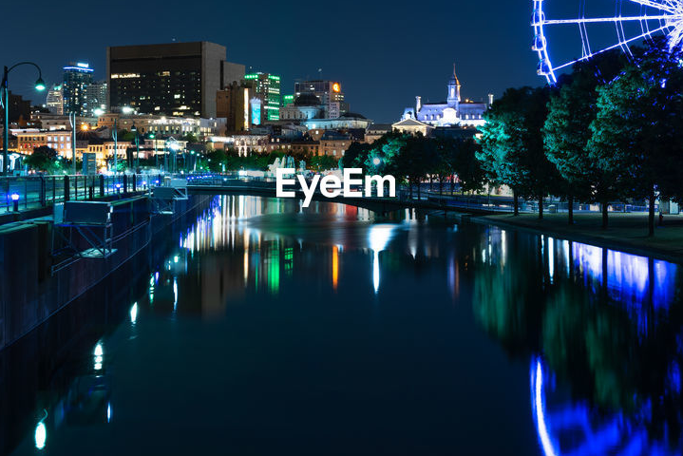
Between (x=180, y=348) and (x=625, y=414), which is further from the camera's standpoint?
(x=180, y=348)

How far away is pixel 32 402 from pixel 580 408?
34.7 ft

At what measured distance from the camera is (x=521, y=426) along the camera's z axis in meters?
15.7

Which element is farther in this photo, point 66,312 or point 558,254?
point 558,254

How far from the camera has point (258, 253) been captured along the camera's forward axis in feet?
167

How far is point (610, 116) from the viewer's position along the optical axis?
2086 inches

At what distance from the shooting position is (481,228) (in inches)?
2756

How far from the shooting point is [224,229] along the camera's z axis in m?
72.0

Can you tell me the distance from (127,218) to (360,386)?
30486mm

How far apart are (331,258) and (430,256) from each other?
204 inches

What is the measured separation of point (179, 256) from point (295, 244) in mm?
7770

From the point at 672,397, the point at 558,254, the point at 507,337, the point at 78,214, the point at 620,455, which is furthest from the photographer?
the point at 558,254

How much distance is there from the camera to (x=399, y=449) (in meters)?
14.7

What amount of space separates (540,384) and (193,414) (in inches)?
272

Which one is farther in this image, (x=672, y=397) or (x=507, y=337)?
(x=507, y=337)

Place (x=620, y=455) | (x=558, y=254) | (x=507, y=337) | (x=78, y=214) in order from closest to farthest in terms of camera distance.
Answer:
(x=620, y=455)
(x=507, y=337)
(x=78, y=214)
(x=558, y=254)

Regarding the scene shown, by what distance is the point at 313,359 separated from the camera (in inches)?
867

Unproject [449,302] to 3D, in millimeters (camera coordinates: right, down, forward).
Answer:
(3655, 2508, 30702)

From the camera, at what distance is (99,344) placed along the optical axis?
2505cm

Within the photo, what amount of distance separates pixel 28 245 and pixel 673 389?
17.1 m

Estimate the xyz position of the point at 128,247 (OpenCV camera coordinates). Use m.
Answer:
(-10.87, 0.97, 48.44)

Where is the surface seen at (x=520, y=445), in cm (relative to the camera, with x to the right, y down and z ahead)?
(287, 348, 1462)

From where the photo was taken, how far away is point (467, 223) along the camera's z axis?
249ft
